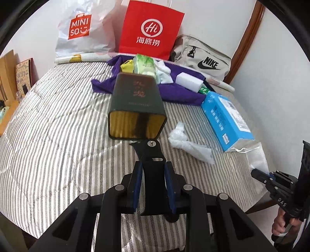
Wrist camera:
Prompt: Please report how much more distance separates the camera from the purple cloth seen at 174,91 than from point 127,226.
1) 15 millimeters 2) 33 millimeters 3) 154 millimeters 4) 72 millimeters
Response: 3)

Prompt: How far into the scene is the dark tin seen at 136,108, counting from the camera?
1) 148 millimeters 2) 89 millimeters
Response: 1)

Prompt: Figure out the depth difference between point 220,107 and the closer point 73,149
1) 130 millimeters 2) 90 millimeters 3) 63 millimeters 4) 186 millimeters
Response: 2)

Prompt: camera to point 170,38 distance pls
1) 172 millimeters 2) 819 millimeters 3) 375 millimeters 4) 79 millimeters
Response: 3)

